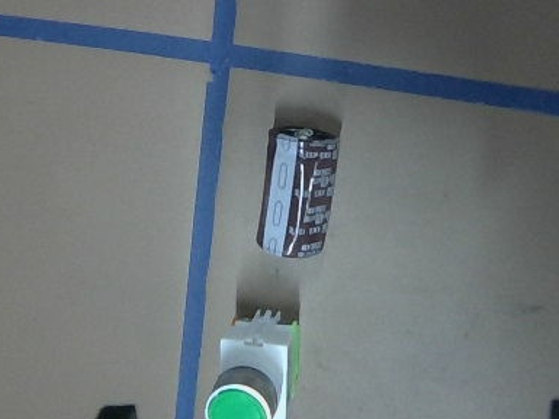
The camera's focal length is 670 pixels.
The z-distance from the camera to the surface at (79, 400) is 348 millimeters.
In this image, the depth of the surface at (440, 16) is roughly 263 millimeters.
The estimated depth of the surface at (138, 31) from the camera is 287 millimeters.
The surface at (447, 195) appears at a camera distance of 282 millimeters.
